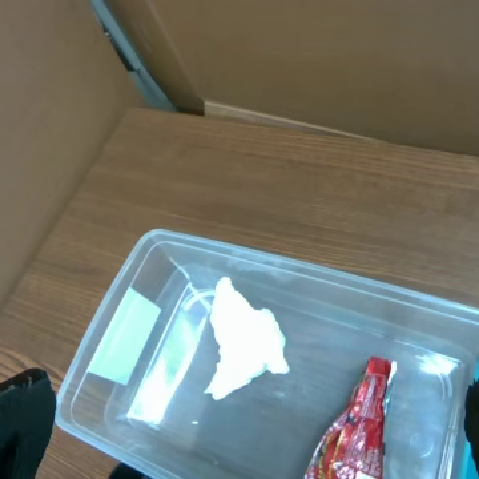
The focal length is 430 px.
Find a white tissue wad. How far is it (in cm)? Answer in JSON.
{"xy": [248, 333], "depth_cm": 39.3}
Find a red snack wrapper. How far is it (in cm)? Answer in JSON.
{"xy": [347, 454], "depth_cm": 34.5}
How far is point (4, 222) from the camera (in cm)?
53.1
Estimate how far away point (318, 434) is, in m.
0.386
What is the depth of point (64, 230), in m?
0.583
